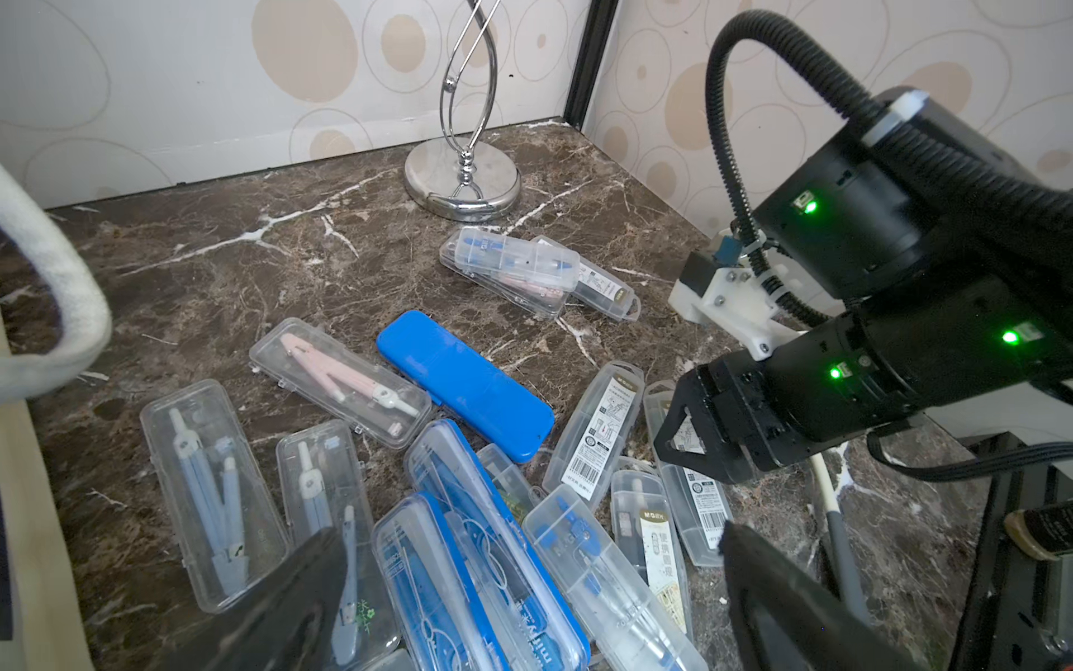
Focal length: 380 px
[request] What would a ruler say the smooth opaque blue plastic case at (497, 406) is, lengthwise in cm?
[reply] Around 15.6 cm.
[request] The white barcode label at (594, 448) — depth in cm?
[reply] Around 29.1 cm.
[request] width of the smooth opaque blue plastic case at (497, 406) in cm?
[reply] Around 4.8 cm.
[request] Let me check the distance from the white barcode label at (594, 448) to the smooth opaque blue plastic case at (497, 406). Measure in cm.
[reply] Around 8.1 cm.
